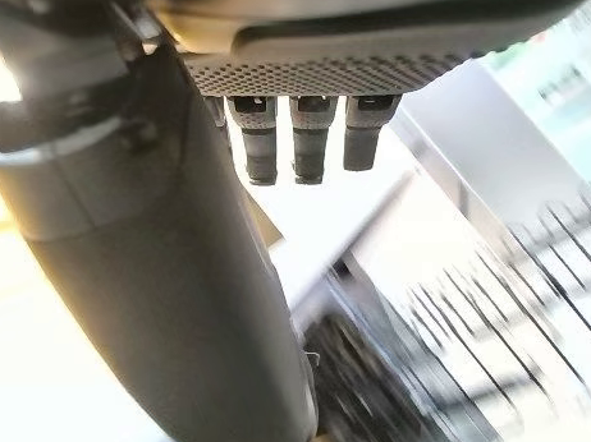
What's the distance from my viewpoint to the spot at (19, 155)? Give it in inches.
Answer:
1.9
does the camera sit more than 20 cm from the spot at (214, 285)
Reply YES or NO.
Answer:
NO
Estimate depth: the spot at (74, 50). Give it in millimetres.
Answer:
46
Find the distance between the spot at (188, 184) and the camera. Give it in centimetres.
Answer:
5.6
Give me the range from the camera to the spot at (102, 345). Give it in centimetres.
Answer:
6.6
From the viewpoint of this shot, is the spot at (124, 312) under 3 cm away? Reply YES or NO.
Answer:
NO
